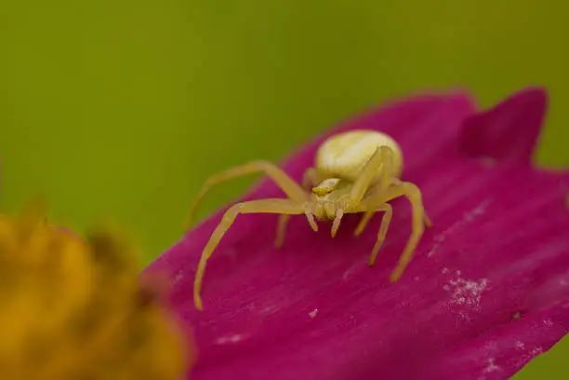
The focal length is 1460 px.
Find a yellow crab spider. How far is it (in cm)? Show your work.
Pixel: (329, 193)
Opposite edges: (191, 215), (413, 183)
Apparent size = sqrt((413 - 191)^2 + (215 - 183)^2) = 224 px
Physical size: about 1.4 cm
Distance from the camera = focal length * physical size / apparent size = 1460 * 1.4 / 224 = 9.1 cm
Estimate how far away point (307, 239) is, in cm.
9.1
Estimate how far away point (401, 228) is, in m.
0.091
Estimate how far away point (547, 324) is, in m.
0.081
